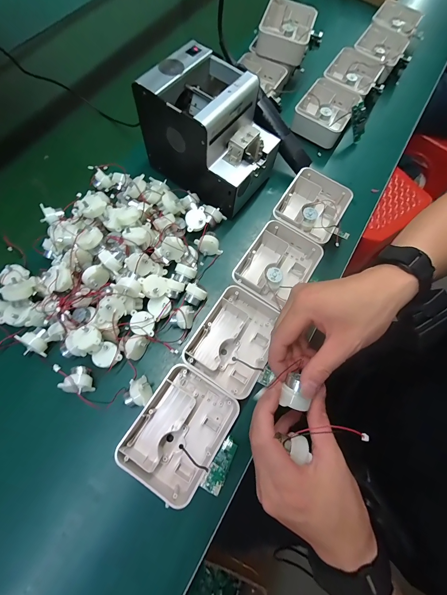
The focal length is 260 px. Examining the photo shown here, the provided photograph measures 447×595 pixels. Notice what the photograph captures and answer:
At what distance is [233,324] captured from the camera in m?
0.391

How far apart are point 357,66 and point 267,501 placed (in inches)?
31.08

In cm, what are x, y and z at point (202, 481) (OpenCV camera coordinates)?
(-2.3, 20.1, 29.2)

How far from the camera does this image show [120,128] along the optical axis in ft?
1.723

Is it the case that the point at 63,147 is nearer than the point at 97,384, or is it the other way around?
the point at 97,384

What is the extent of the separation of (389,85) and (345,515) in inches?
32.08

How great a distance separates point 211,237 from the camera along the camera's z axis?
405mm

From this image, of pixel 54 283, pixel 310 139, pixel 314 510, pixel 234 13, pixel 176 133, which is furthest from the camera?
pixel 234 13

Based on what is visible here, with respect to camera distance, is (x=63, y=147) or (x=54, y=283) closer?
(x=54, y=283)

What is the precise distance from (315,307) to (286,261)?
0.668 feet

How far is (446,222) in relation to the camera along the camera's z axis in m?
0.280

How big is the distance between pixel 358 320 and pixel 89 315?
0.328m

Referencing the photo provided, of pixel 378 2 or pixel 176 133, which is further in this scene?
pixel 378 2

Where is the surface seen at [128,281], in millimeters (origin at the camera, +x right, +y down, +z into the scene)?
(-122, -21, 340)

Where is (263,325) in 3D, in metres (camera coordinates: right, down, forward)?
(0.060, 0.040, 0.390)

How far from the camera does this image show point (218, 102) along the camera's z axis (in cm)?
34.2

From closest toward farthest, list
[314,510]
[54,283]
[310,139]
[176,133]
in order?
[314,510]
[54,283]
[176,133]
[310,139]

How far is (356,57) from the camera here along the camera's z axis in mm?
552

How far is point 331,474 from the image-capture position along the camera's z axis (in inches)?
8.57

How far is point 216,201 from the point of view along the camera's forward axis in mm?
436

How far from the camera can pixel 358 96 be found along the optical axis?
0.507 m

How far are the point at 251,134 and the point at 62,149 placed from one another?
38.6cm

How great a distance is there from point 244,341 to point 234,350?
0.021 meters
